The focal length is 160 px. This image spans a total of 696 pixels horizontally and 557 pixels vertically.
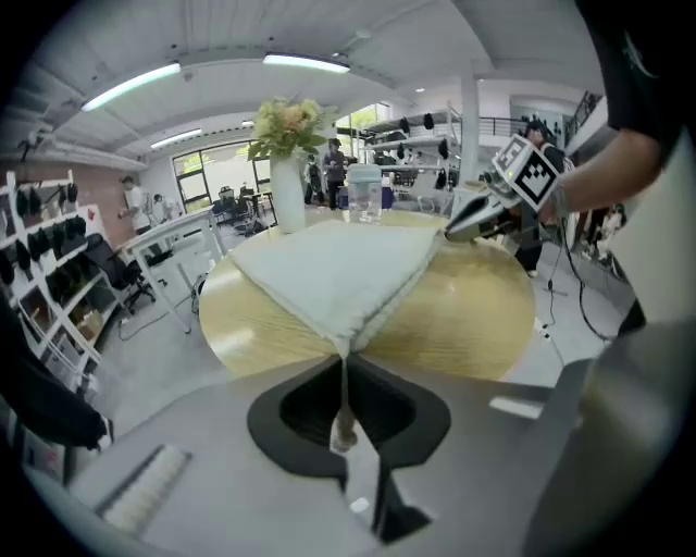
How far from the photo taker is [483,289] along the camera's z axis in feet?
0.51

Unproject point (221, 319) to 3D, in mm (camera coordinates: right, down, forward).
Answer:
(-123, 44, 139)

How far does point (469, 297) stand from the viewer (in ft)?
0.48

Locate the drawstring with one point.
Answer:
(343, 407)

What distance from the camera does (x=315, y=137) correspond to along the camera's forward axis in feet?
0.99

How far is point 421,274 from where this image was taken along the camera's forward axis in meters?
0.19

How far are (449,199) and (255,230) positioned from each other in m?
3.59

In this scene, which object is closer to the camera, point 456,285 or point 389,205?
point 456,285

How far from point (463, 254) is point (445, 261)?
5.3cm

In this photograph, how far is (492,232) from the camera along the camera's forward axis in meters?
0.18

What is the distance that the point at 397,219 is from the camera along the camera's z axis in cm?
45.0

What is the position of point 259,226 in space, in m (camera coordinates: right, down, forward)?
(-1.727, -0.995, 3.067)

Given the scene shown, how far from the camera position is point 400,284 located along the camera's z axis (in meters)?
0.17

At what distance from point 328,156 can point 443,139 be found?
2278 millimetres

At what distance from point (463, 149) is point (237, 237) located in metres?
4.51

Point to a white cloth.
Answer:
(338, 267)

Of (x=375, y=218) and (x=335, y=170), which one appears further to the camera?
(x=335, y=170)

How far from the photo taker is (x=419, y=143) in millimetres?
2153
